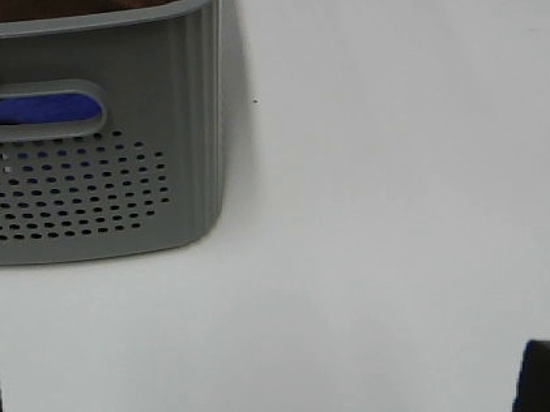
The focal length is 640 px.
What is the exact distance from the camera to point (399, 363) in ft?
1.298

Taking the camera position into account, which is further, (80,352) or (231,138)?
(231,138)

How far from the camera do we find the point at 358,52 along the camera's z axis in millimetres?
606

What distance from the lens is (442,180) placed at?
0.500 m

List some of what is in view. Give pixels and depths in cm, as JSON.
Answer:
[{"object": "grey perforated basket", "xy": [41, 184], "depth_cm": 36.6}]

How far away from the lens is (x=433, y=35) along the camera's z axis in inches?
24.65

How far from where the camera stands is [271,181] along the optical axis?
494 millimetres

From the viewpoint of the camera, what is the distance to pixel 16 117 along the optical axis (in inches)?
13.41

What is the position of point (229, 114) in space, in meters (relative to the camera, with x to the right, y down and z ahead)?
(-0.039, -0.078, 0.544)

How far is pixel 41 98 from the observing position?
329 mm

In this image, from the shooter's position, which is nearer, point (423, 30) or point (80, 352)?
point (80, 352)

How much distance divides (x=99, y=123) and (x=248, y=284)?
15.4cm

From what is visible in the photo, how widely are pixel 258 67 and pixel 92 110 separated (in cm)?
27.4

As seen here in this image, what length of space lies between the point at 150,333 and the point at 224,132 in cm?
19.2

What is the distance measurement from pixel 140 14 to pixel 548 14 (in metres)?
0.497

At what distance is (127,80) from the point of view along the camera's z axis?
323 millimetres

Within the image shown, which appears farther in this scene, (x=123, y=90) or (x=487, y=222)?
(x=487, y=222)

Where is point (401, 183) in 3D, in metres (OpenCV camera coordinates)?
(0.097, -0.017, 0.496)
